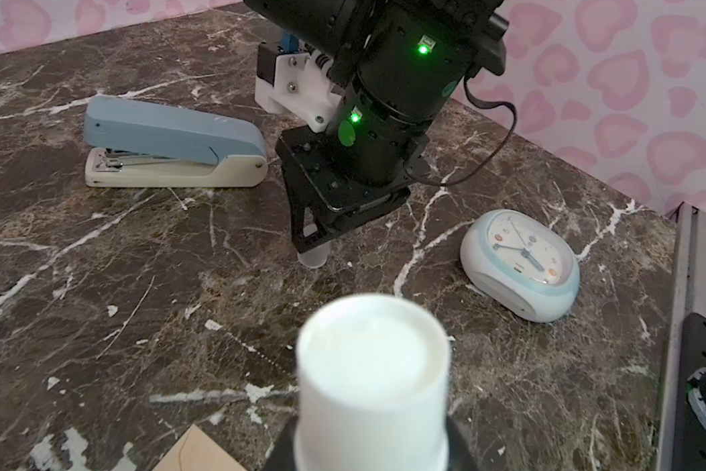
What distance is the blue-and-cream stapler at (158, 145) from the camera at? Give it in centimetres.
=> 37.9 centimetres
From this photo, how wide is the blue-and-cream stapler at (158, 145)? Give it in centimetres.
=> 6.6 centimetres
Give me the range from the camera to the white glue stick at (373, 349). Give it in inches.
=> 2.6 inches
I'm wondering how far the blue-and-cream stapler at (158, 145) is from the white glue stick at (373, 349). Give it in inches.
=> 14.3 inches
